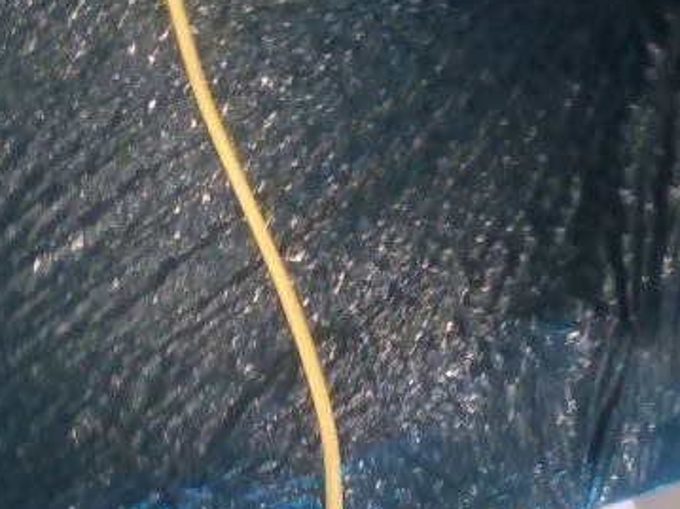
Q: Would you say the spot at column 182, row 220 lies more than 10 inches from where the camera is? (yes/no)
A: Yes
Q: how far away is the spot at column 182, row 220 from the spot at column 25, row 133
Reply in plain English.
A: distance from the spot at column 25, row 133 to the spot at column 182, row 220 is roughly 2.7 inches
Q: Could you estimate how far the spot at column 72, row 351 is from the camera? Reply in plain English.
A: In camera coordinates, the spot at column 72, row 351 has a depth of 16.9 inches.
Q: What's the depth of the spot at column 33, row 354 in this frame? Reply in plain English.
A: Looking through the camera, the spot at column 33, row 354 is about 16.9 inches away.
Q: Estimate depth: the spot at column 393, row 105. Reply in plain English.
A: The range from the camera to the spot at column 393, row 105 is 18.0 inches.
Q: the depth at the spot at column 669, row 182? Reply in plain English.
A: The spot at column 669, row 182 is at a depth of 18.0 inches.
Q: Measure how far the spot at column 72, row 351 and the spot at column 279, row 84 are from each other. Reply in plain English.
A: A straight line from the spot at column 72, row 351 to the spot at column 279, row 84 would be 5.1 inches long.
Q: the spot at column 279, row 84 further than 8 inches from cam
(yes/no)
A: Yes
